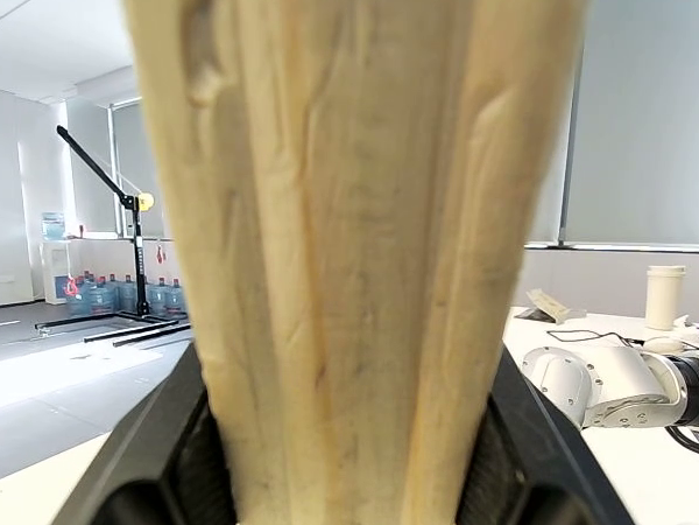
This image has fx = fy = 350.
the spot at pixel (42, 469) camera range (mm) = 371
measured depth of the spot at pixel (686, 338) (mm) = 835
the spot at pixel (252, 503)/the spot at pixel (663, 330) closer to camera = spot at pixel (252, 503)
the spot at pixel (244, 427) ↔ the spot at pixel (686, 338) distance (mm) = 1156
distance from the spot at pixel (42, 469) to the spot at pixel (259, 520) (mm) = 472
